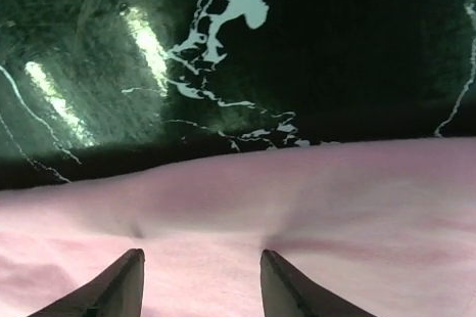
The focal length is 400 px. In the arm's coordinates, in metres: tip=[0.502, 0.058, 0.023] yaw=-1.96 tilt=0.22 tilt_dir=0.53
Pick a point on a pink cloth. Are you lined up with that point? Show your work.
Pink cloth: at (411, 229)
Going straight down, the gripper lands at: (202, 247)
Offset right in the image ≈ 0.069 m
Offset up in the image ≈ 0.022 m
Image right, in the arm's axes = (cos(yaw), sin(yaw)) = (cos(-1.96), sin(-1.96)) = (-0.379, -0.925)
Image up, in the arm's axes = (-sin(yaw), cos(yaw)) = (0.925, -0.379)
Move = offset right × image right + offset up × image up = 0.069 × (-0.379, -0.925) + 0.022 × (0.925, -0.379) = (-0.006, -0.072) m
Target = tip + move = (0.502, 0.058) + (-0.006, -0.072) = (0.496, -0.014) m
Distance to move = √((-0.006)² + (-0.072)²) = 0.072 m
Lined up (within 0.02 m)? 0.072 ≥ 0.02, so no
